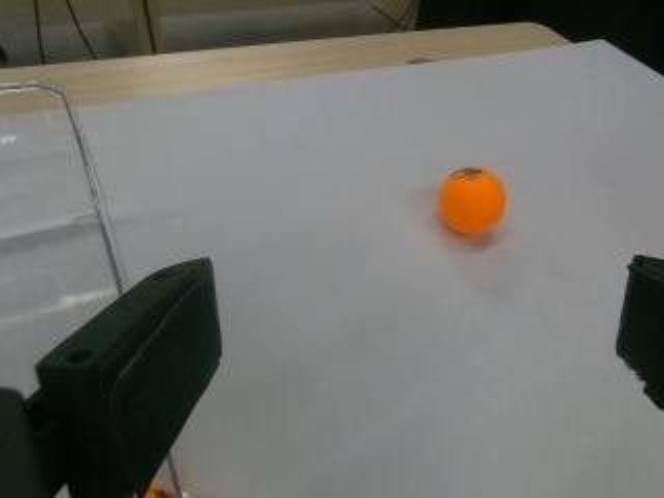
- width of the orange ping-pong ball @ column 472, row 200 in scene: 4 cm
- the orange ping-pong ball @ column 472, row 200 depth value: 25 cm
